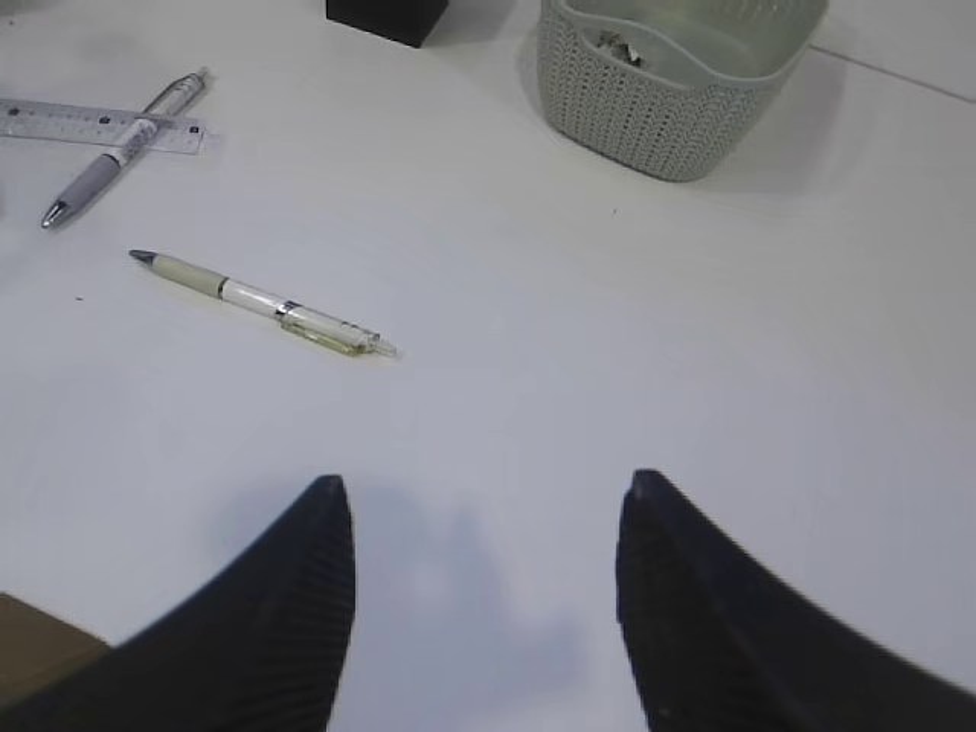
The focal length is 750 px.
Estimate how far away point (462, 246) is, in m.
0.434
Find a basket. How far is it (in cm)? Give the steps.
Pixel: (656, 83)
Opposite edges: (540, 90), (778, 90)
Size in pixels = 778 - 540 = 238 px
Actual size ≈ 14.2 cm
Distance from the camera = focal length × actual size / size in pixels = 750 × 14.2 / 238 = 44.7 cm
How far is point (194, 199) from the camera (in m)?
0.429
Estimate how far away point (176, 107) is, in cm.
46.1
